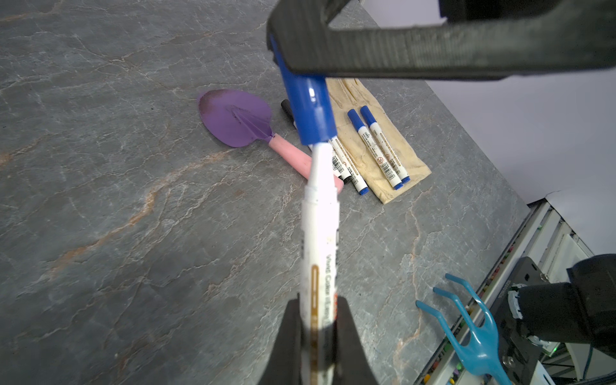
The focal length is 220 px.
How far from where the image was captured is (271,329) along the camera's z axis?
0.635 ft

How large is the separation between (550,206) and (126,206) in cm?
76.3

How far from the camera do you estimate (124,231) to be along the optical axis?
18.8cm

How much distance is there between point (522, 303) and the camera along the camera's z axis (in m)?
0.29

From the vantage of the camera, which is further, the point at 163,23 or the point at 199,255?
the point at 163,23

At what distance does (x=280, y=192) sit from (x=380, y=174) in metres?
0.15

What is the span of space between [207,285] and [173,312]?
0.03m

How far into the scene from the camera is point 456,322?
265 millimetres

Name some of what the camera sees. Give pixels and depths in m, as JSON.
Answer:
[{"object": "blue pen cap", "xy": [308, 106], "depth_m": 0.068}, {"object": "purple trowel", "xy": [236, 116], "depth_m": 0.252}, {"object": "white pen", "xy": [320, 233], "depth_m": 0.071}, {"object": "beige cloth", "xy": [410, 167], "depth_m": 0.355}]

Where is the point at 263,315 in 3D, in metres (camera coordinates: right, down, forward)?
(-0.044, 0.106, 0.196)

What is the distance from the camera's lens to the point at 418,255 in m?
0.29

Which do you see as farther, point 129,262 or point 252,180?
point 252,180

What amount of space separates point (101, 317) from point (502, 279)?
1.558 feet

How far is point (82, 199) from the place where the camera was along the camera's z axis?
187 millimetres

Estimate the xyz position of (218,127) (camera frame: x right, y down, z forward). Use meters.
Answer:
(-0.110, -0.068, 0.254)

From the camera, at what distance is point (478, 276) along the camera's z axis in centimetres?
31.1

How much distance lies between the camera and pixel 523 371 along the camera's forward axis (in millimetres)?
259

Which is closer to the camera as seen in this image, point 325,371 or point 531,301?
point 325,371
